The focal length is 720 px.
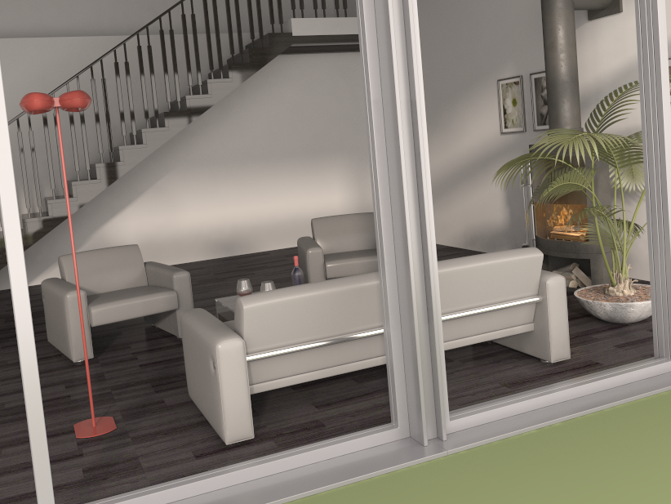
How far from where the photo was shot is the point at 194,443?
11.9 ft

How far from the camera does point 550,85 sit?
5.99 m

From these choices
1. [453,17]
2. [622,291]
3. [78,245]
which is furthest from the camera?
[78,245]

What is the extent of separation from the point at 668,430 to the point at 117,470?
8.21 ft

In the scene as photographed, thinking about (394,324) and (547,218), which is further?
(547,218)

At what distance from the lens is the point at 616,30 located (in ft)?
19.9

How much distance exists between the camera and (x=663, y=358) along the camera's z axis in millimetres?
4028

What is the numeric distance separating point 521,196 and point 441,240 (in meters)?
1.78

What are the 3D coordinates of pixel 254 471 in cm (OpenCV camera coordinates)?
(-34, 93, 314)

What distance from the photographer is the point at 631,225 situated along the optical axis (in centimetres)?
509

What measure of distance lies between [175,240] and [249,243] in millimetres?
1009

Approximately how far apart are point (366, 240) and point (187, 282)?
6.40 feet

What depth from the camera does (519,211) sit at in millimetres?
7682

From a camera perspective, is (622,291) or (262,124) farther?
(262,124)

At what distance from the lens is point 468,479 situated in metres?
3.03

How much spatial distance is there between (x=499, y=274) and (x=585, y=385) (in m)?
0.73

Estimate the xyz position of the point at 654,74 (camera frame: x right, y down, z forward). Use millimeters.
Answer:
(1695, -941, 3795)

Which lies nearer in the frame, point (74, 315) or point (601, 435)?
point (601, 435)

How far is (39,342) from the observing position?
5982 millimetres

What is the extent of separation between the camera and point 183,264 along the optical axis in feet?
31.3

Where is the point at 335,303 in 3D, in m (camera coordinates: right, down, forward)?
(0.00, 0.26, 3.68)

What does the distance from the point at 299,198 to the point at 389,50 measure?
23.5 ft

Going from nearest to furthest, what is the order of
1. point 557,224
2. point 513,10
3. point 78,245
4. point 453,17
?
1. point 557,224
2. point 513,10
3. point 453,17
4. point 78,245
